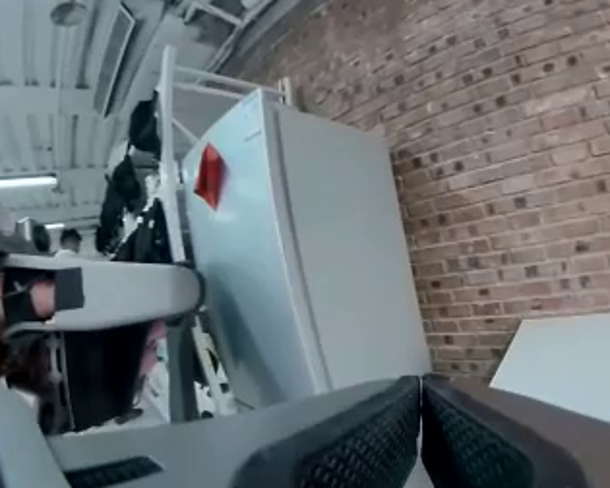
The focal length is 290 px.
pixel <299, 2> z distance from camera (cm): 144.0
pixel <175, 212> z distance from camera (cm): 105.9
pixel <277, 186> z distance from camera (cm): 68.5
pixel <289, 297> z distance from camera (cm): 67.1
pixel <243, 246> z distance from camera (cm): 77.9
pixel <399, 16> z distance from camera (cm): 97.5
